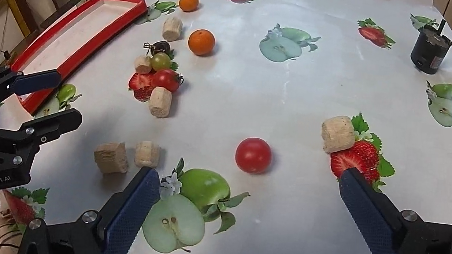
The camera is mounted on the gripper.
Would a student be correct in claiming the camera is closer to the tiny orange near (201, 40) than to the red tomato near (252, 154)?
no
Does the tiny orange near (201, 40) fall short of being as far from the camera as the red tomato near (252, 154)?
no
